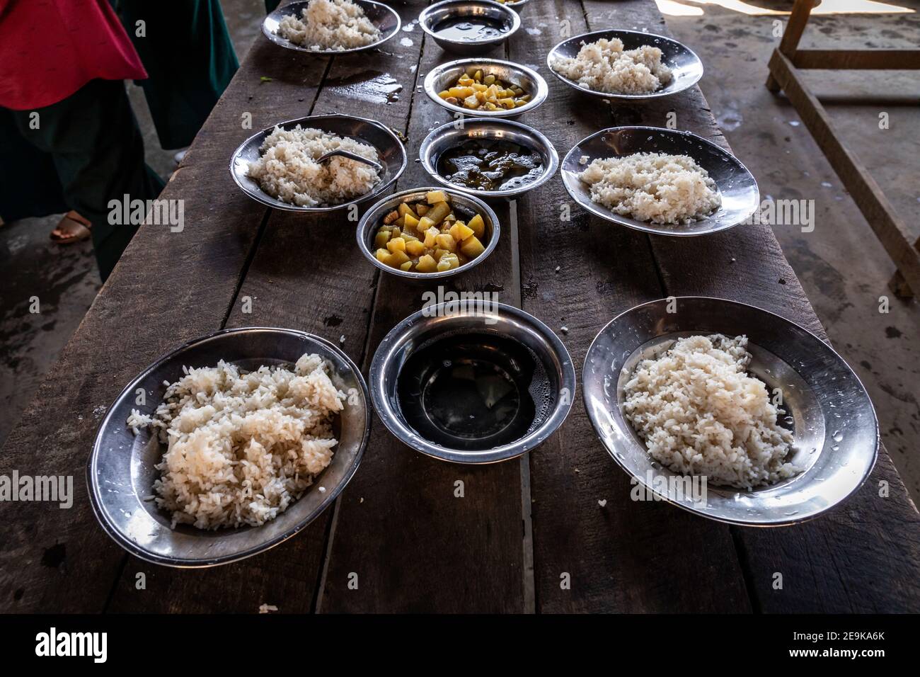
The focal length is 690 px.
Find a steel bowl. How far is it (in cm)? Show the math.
Position in the image: (778, 366)
Endpoints: (591, 346), (872, 459)
Size in pixels = sqrt((872 - 591)^2 + (459 - 346)^2) = 303 px
True size: about 23.7 cm
Distance from the camera = focal length * true size / size in pixels = 690 * 23.7 / 303 = 54.0 cm
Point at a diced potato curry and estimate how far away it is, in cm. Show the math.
Position in the image: (428, 236)
Endpoints: (374, 239), (485, 233)
Size in pixels = sqrt((485 - 374)^2 + (239 - 233)^2) = 111 px
True size: about 10.8 cm
Distance from the camera = focal length * true size / size in pixels = 690 * 10.8 / 111 = 67.1 cm
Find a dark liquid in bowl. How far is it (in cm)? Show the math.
Position in the image: (472, 391)
Endpoints: (398, 392), (549, 391)
Size in pixels = sqrt((549 - 398)^2 + (392 - 391)^2) = 151 px
True size: about 12.4 cm
Distance from the camera = focal length * true size / size in pixels = 690 * 12.4 / 151 = 56.7 cm
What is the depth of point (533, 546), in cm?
49.5
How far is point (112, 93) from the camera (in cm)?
94.1
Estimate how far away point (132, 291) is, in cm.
66.4
